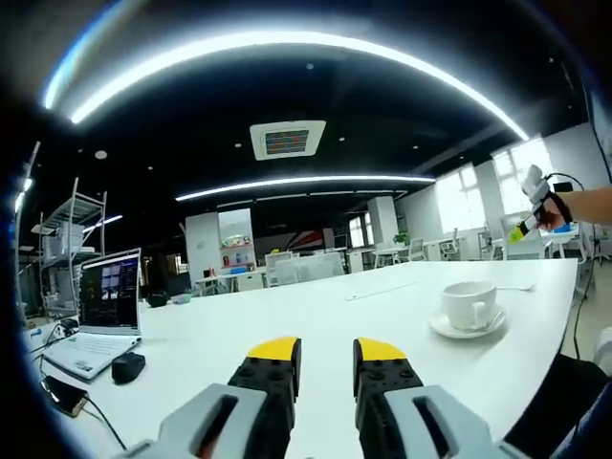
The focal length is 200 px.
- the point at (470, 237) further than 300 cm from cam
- Yes.
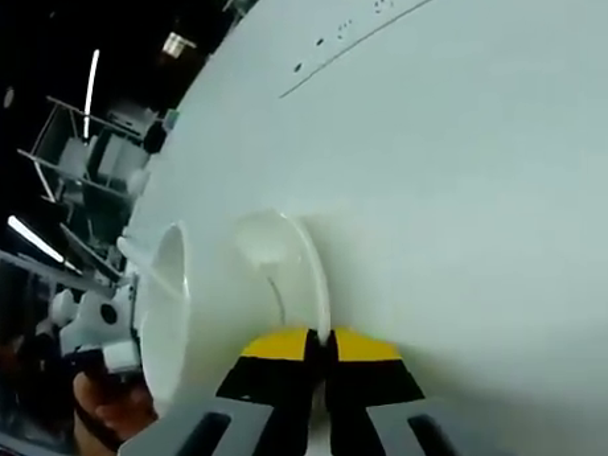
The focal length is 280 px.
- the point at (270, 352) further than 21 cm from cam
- No.
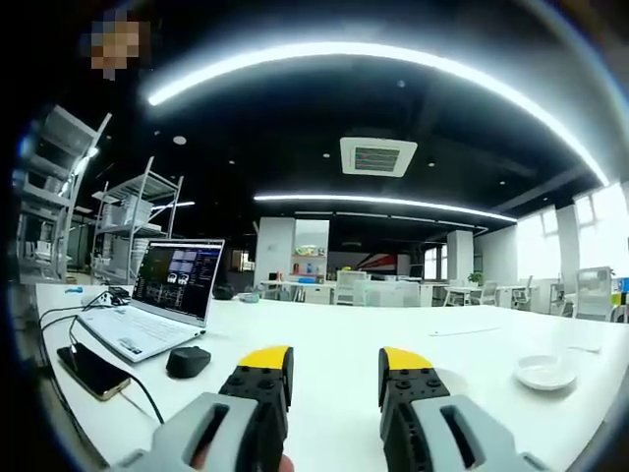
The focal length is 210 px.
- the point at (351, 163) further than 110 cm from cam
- Yes.
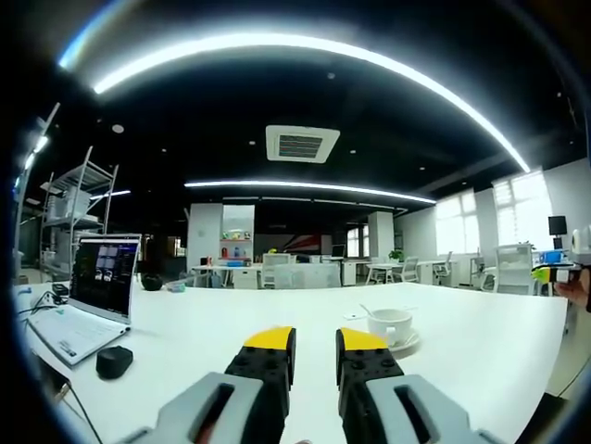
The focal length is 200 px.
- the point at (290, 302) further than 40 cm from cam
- Yes.
